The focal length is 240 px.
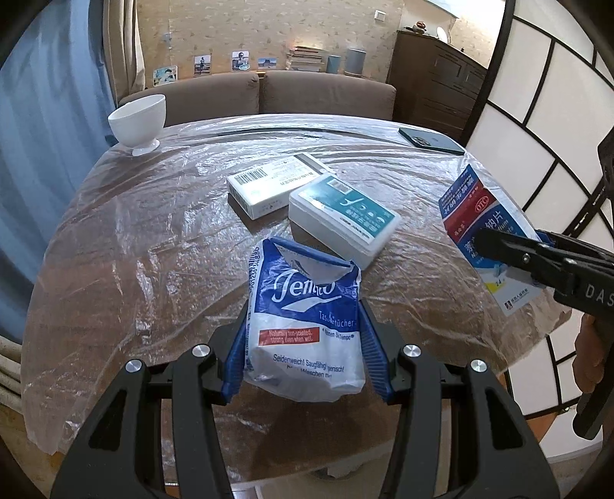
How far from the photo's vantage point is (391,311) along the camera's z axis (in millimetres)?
157

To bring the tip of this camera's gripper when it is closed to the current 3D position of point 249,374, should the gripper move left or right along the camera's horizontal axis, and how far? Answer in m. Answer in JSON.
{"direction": "left", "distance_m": 0.022}

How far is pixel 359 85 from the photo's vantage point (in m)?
1.262

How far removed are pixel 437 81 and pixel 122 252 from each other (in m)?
1.908

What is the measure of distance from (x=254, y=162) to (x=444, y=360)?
0.865ft

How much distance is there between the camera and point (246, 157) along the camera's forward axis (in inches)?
10.05

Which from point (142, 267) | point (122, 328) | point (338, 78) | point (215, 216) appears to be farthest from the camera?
point (338, 78)

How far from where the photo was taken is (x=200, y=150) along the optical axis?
10.25 inches

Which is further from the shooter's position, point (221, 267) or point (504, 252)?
point (221, 267)

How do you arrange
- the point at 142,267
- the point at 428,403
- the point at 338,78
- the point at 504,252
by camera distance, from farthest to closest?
the point at 338,78, the point at 142,267, the point at 504,252, the point at 428,403

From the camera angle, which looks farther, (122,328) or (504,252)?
(122,328)

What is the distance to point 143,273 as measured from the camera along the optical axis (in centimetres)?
15.1

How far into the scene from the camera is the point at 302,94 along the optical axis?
125.9 cm

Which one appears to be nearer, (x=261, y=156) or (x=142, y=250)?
(x=142, y=250)

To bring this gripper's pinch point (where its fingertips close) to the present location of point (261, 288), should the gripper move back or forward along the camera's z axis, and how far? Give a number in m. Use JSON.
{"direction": "back", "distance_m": 0.024}

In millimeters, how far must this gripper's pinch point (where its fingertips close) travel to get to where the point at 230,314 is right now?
50

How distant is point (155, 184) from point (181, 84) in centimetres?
135.4

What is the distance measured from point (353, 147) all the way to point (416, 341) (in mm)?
256

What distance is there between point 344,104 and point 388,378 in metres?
1.652

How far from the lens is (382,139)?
327 millimetres

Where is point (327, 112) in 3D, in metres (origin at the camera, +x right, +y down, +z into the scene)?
(0.154, -0.918, 1.370)

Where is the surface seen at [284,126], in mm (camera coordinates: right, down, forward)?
(-29, -185, 318)

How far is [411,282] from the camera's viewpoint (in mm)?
173

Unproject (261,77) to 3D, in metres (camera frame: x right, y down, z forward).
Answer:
(-0.271, -1.093, 1.180)

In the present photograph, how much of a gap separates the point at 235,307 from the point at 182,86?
1.505 meters

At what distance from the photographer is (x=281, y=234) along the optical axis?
188 mm

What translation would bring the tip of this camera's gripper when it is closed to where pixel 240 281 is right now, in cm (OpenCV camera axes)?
(-4.4, -1.4, 2.9)
